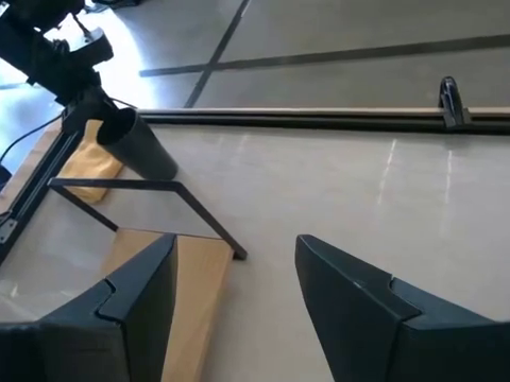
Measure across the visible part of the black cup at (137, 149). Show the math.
Actual size ≈ 6.5 cm
Endpoints: (123, 162), (155, 136)
Size in pixels = √((155 - 123)² + (162 - 136)²) = 41 px
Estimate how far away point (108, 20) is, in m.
3.622
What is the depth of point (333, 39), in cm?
197.2
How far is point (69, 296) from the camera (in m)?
0.564
